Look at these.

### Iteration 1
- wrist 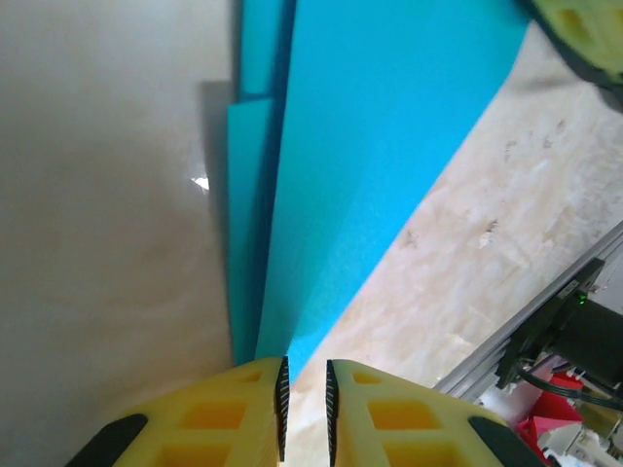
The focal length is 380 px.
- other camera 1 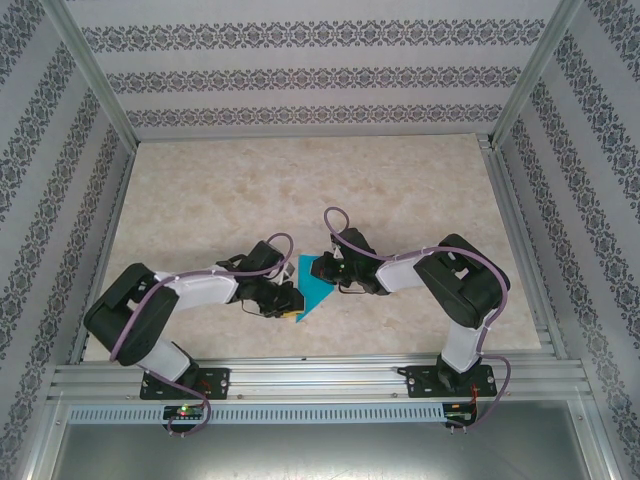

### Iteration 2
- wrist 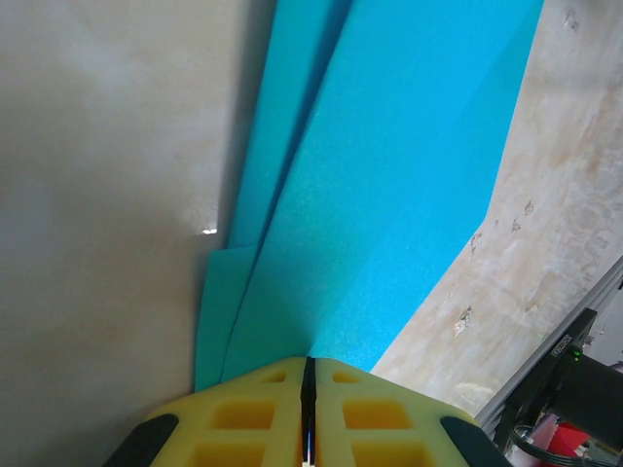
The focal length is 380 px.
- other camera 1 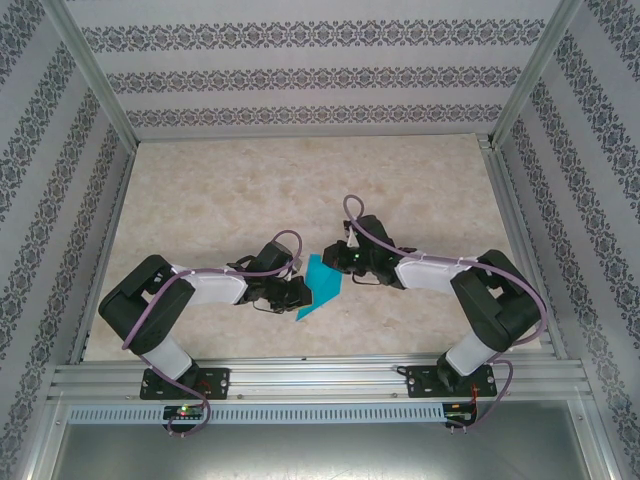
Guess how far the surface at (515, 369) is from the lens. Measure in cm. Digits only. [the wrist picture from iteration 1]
33.7

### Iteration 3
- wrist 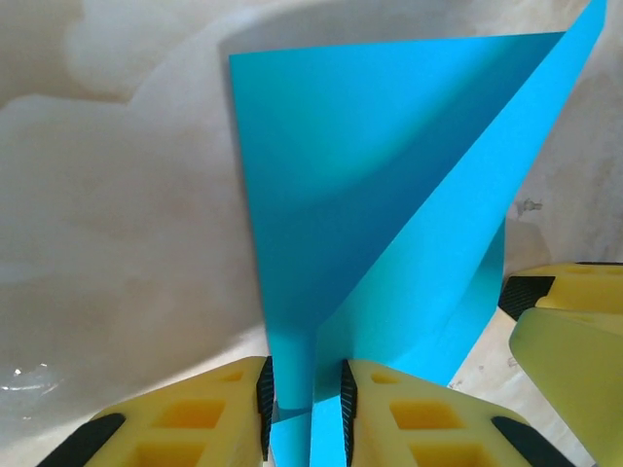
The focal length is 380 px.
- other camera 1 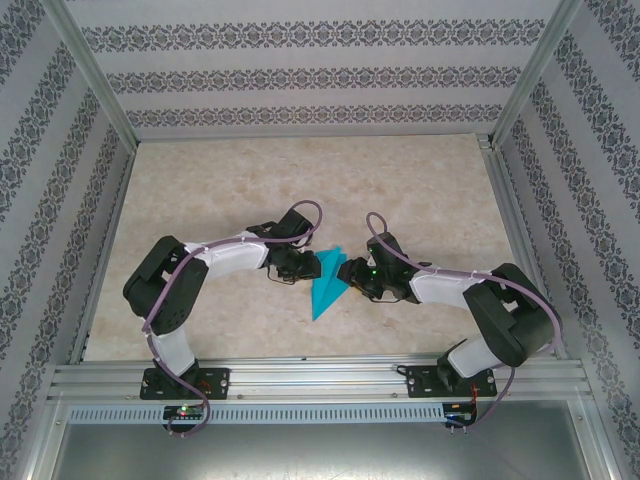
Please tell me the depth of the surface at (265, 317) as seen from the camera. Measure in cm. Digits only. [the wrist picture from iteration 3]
10.3
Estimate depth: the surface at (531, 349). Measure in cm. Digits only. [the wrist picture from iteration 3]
10.8
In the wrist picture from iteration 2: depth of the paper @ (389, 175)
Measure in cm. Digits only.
8.8
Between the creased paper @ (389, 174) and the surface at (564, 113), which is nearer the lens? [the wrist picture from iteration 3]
creased paper @ (389, 174)
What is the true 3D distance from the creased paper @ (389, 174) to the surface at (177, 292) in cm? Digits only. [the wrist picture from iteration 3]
5.7
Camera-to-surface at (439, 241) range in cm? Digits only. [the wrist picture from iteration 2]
11.7
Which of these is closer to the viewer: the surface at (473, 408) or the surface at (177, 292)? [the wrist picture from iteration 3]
surface at (473, 408)
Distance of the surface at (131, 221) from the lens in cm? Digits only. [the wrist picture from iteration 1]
6.1
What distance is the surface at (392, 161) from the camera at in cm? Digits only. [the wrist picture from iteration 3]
8.5
